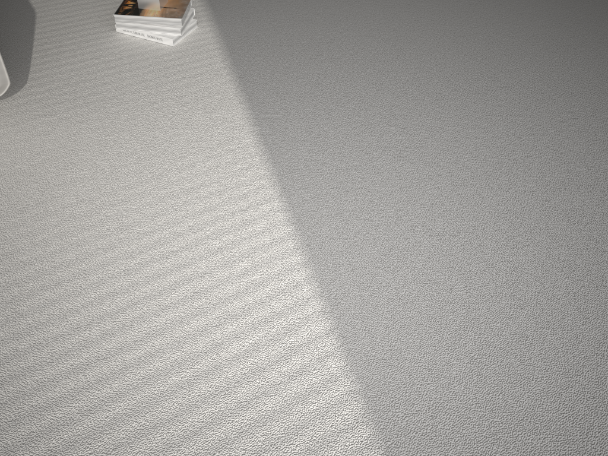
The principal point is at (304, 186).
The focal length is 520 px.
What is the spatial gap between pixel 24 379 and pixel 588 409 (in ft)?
3.73

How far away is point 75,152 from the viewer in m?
1.56

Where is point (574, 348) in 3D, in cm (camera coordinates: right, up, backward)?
(60, -36, -116)

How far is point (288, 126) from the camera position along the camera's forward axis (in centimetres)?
171

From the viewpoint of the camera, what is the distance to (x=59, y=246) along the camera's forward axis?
4.26 feet

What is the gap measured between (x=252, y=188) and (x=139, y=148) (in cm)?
39

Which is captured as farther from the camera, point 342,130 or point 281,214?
point 342,130

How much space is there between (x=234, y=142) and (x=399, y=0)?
1295 mm

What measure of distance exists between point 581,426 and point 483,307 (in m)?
0.30

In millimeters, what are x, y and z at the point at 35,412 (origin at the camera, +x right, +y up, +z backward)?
(-513, -432, -1002)

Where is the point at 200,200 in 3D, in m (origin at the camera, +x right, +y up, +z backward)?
(-0.28, -0.04, -1.44)

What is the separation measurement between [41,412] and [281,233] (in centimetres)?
65

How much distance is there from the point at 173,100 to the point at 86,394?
103 centimetres

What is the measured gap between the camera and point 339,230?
1.38 m

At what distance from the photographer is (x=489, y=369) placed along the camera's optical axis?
1.11m

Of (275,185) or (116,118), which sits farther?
(116,118)

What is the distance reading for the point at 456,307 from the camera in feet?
4.02

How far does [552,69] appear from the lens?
2066mm

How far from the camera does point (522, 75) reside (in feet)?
6.63

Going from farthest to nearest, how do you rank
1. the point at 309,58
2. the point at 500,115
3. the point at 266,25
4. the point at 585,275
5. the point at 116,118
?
the point at 266,25, the point at 309,58, the point at 500,115, the point at 116,118, the point at 585,275

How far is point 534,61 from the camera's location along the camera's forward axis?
2106 millimetres

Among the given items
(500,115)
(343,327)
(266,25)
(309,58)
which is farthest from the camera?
(266,25)

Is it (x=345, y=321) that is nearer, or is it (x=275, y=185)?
(x=345, y=321)
